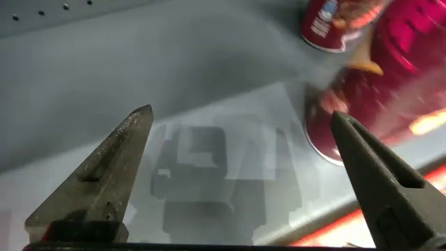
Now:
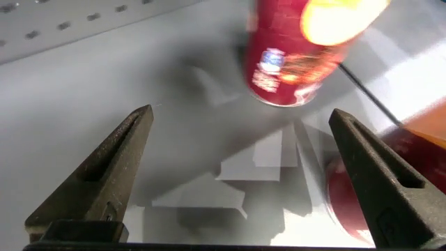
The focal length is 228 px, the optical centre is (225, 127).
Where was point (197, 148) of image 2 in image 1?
[267, 70]
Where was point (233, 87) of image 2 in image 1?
[293, 35]
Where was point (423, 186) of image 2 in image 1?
on the gripper
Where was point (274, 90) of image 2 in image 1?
[324, 35]
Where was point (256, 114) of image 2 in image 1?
[309, 54]
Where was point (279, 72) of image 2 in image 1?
[332, 18]
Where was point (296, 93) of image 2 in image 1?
[342, 38]
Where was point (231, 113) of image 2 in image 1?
[291, 52]
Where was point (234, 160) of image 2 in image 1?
[293, 80]
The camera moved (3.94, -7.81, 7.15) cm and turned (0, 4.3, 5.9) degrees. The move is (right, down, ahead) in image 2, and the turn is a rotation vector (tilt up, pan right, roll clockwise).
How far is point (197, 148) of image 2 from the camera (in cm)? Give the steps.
Same point in image 1: (267, 70)
Lens distortion: small
With the camera's turn undone = (267, 70) rotated by (0, -4.3, -5.9) degrees = (244, 67)
Disparity in y = 67 - 148 = -81 px
Pixels from centre = 67 - 127 = -60 px
Depth = (focal length · move down - pixels from centre · move ahead) / disparity = (228 · (-7.81) - (-60) · 7.15) / (-81) = (-1780.68 - (-429)) / (-81) = -1351.68 / (-81) = 16.7 cm
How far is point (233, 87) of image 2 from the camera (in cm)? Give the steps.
Same point in image 1: (293, 35)
Lens distortion: small
With the camera's turn undone = (293, 35) rotated by (0, -4.3, -5.9) degrees = (265, 31)
Disparity in y = 31 - 87 = -56 px
Pixels from centre = 31 - 127 = -96 px
Depth = (focal length · move down - pixels from centre · move ahead) / disparity = (228 · (-7.81) - (-96) · 7.15) / (-56) = (-1780.68 - (-686.4)) / (-56) = -1094.28 / (-56) = 19.5 cm
